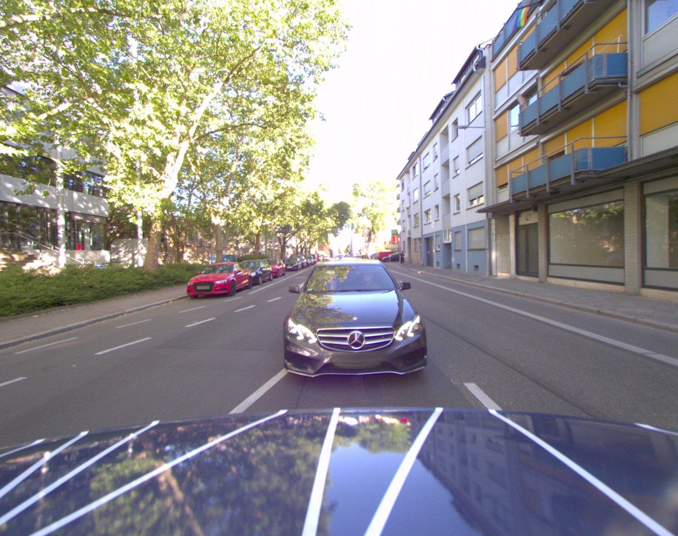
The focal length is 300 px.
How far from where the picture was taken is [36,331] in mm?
7321

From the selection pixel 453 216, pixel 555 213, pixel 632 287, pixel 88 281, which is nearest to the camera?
pixel 632 287

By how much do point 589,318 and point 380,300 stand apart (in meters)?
6.58

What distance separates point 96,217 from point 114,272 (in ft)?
60.3

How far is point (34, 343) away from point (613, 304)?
14.6 meters

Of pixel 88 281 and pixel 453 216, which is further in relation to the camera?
pixel 453 216

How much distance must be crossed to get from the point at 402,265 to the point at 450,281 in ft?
59.1

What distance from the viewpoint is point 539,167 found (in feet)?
43.2

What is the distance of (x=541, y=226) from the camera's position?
42.8 feet

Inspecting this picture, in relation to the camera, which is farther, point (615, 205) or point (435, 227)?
point (435, 227)

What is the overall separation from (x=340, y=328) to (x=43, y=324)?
9072mm

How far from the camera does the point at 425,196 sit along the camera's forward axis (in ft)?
103

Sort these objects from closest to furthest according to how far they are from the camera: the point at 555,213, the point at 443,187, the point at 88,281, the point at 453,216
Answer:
the point at 88,281, the point at 555,213, the point at 453,216, the point at 443,187

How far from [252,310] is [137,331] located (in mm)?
3077

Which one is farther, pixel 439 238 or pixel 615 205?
pixel 439 238

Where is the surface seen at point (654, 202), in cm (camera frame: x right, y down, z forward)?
(915, -192, 872)

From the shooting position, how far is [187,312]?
9.85m

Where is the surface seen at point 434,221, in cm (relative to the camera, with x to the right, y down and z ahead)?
(893, -433, 2805)

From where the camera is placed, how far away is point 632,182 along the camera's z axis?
29.1 feet

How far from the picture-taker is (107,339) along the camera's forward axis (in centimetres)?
688

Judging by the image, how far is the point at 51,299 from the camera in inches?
360

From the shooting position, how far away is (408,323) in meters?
3.86

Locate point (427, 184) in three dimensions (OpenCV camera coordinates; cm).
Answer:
(903, -858, 3059)
